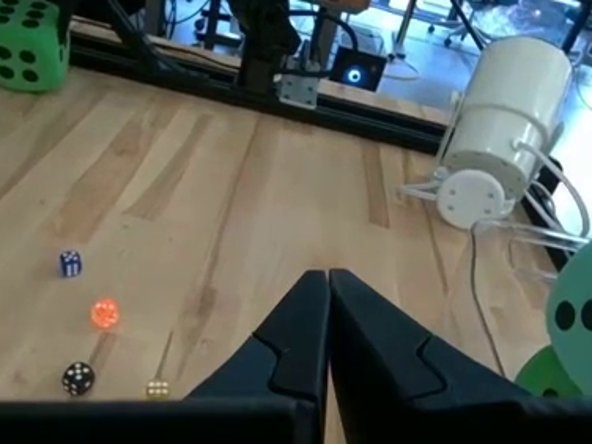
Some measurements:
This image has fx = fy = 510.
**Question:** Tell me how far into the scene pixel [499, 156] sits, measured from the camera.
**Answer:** 20.7 in

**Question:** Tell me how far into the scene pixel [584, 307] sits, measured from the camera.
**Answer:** 11.2 in

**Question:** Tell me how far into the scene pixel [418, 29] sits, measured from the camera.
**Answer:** 161.3 in

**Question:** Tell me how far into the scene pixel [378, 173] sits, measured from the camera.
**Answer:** 24.5 in

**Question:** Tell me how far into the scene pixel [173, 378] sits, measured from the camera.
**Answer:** 13.0 in

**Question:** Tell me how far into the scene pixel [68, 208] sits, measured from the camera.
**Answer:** 17.2 in

